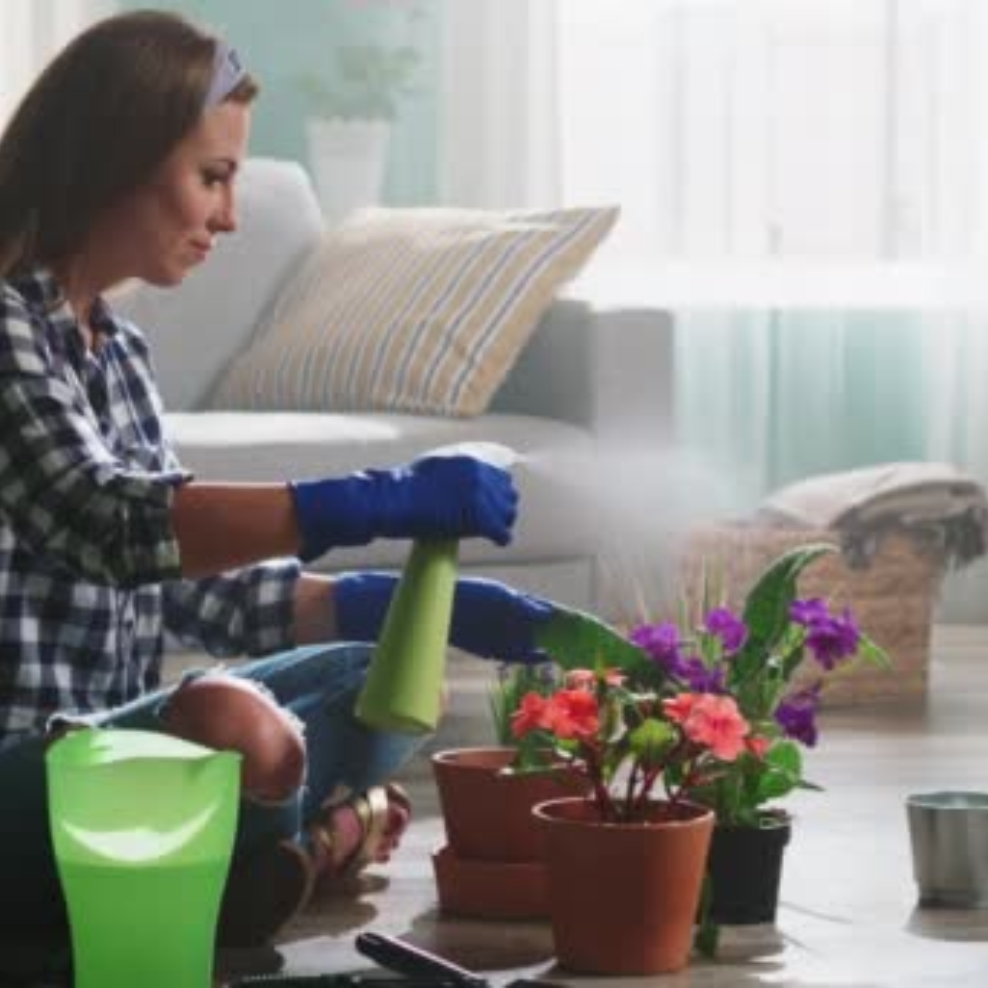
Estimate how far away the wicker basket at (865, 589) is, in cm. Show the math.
Edges: (681, 602), (936, 602)
Actual span: about 37.9 cm
Apparent span = 936 - 681 = 255 px
Focal length: about 2570 px
Distance from the camera = focal length * actual span / apparent span = 2570 * 37.9 / 255 = 382.0 cm
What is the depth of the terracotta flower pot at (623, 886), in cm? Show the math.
Edges: (533, 814), (713, 816)
Actual span: about 13.7 cm
Apparent span = sqrt((713 - 533)^2 + (816 - 814)^2) = 180 px
Distance from the camera = focal length * actual span / apparent span = 2570 * 13.7 / 180 = 195.6 cm
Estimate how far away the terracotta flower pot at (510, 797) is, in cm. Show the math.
Edges: (437, 791), (586, 791)
Actual span: about 12.8 cm
Apparent span = 586 - 437 = 149 px
Distance from the camera = focal length * actual span / apparent span = 2570 * 12.8 / 149 = 220.8 cm
